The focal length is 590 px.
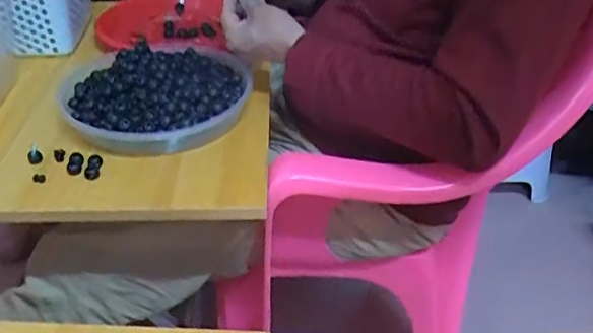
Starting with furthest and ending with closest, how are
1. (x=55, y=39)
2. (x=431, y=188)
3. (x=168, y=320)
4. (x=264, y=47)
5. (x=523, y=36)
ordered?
(x=168, y=320)
(x=55, y=39)
(x=264, y=47)
(x=431, y=188)
(x=523, y=36)

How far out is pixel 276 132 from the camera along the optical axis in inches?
31.07

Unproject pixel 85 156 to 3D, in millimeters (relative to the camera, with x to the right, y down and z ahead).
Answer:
(-235, -11, 661)

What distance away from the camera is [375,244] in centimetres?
76.9

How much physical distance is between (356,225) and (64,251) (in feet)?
1.172

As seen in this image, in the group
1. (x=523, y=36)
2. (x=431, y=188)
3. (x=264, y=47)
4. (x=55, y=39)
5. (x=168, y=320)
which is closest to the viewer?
(x=523, y=36)

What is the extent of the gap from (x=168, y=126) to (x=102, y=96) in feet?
0.306

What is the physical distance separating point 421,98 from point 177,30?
1.561ft

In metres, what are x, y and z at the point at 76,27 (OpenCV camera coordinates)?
(-0.336, -0.212, 0.906)

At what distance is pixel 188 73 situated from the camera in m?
0.735

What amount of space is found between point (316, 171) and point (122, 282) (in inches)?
11.43

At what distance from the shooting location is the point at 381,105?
676 mm

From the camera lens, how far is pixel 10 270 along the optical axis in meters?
1.199

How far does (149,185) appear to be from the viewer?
652 mm

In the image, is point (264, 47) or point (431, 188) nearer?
point (431, 188)

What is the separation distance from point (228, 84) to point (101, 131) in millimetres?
164

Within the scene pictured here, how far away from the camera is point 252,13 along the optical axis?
28.15 inches

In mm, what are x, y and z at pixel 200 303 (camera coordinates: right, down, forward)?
(-157, 224, 972)

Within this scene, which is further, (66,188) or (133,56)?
(133,56)

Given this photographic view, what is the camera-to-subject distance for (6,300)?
2.572 ft

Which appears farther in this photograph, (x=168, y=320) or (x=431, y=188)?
(x=168, y=320)

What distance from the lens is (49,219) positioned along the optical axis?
0.584 m

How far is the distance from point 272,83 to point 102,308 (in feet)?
1.225
